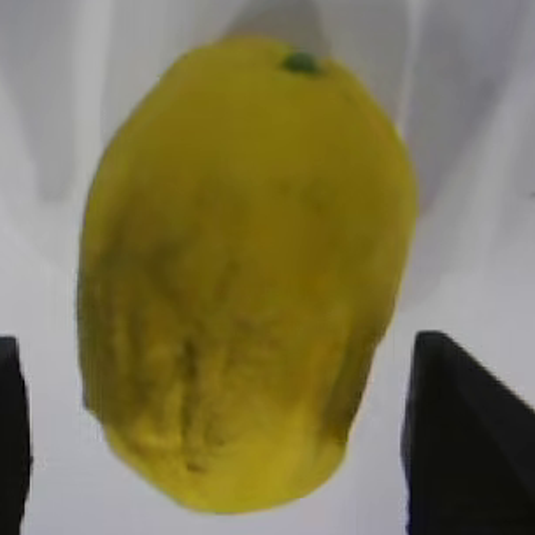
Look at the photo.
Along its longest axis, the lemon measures 62 millimeters.
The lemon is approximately 41 millimeters in width.
